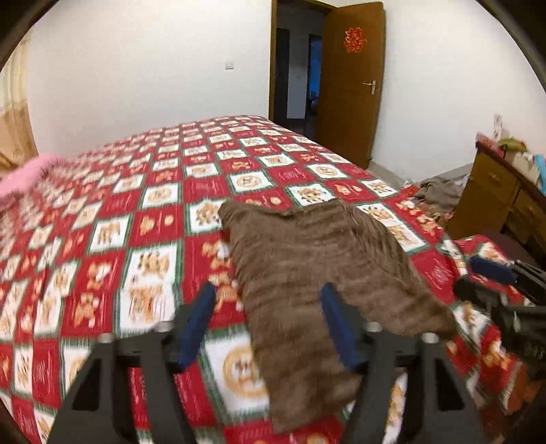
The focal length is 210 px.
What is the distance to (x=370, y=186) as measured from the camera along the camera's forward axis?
43.4 cm

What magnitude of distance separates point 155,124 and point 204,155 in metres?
1.54

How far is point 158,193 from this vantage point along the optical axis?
15.25 inches

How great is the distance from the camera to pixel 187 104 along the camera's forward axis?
5.279 feet

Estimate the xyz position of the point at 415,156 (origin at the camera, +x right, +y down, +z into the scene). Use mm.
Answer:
(1351, -695, 1454)

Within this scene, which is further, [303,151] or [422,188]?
[422,188]

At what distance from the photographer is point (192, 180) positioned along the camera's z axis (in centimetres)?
43.0

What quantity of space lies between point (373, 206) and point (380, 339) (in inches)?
13.96

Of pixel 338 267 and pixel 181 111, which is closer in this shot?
pixel 338 267

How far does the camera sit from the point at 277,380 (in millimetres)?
143

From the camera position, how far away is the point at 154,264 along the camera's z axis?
25.0 centimetres

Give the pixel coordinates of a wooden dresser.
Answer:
[495,202]

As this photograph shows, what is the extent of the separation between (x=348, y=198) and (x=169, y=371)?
398 mm

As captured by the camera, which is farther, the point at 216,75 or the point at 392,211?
the point at 216,75

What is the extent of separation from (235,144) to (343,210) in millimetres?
482

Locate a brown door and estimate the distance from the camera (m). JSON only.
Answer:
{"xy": [353, 82], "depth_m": 1.670}

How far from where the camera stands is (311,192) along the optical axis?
1.294ft

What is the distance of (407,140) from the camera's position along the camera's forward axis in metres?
1.48

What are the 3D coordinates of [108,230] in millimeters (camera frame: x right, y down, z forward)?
(-284, -4, 296)

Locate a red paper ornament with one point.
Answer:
(356,39)
